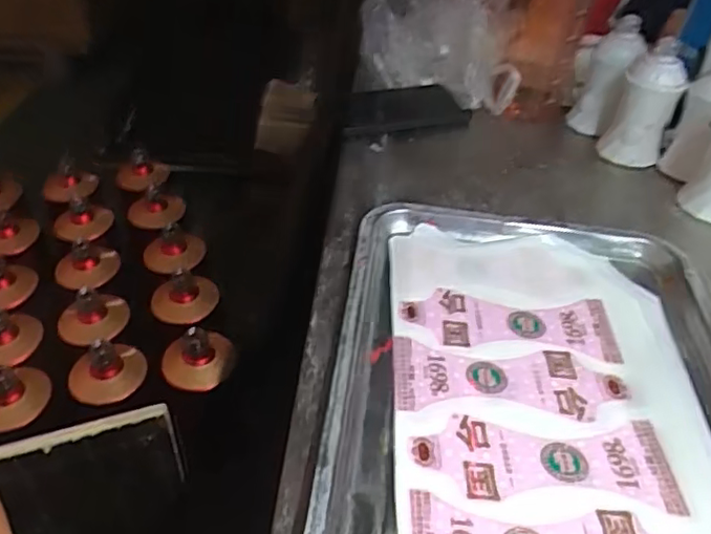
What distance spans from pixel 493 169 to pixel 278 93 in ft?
1.211

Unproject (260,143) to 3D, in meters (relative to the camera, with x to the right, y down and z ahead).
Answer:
(-0.157, -0.205, 1.035)

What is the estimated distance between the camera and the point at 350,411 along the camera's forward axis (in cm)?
38.7

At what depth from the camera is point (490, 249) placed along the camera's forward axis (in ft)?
1.758

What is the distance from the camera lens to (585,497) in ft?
1.225

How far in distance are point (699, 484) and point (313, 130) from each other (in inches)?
27.06

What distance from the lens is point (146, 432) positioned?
511 millimetres

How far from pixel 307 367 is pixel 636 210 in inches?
14.90

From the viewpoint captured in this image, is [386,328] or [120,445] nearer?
[386,328]

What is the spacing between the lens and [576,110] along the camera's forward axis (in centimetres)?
73.1

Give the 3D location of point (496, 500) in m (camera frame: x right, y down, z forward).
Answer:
(0.078, 0.130, 0.366)

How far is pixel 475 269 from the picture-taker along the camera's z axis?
519 millimetres

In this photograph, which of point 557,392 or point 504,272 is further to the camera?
point 504,272

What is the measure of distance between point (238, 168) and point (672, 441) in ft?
4.541

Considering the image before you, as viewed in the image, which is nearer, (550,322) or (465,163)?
(550,322)

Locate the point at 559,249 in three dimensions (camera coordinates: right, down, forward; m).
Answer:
(0.166, -0.015, 0.537)

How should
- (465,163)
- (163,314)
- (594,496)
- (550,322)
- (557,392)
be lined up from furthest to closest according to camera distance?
(163,314)
(465,163)
(550,322)
(557,392)
(594,496)

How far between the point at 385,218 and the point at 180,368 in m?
0.286

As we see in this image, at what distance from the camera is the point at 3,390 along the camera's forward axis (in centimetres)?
60.6

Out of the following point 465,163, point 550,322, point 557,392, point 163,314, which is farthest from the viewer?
point 163,314

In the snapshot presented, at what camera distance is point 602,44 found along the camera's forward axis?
69.7 centimetres

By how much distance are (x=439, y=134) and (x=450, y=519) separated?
44.3 centimetres

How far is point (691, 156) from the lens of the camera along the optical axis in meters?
0.638
